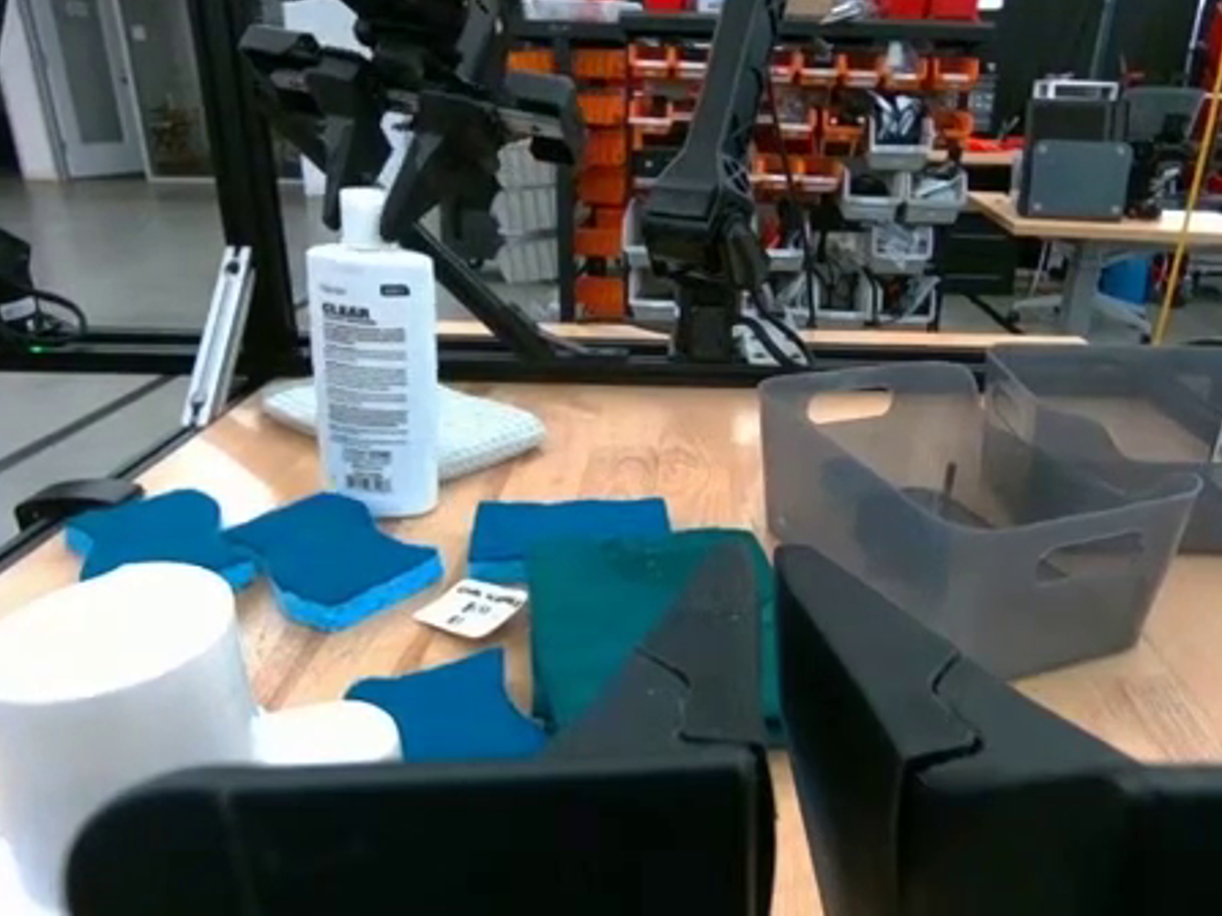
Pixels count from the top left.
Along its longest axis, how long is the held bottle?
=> 6.9 in
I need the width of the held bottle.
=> 2.5 in
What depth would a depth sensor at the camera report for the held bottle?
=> 17.5 in
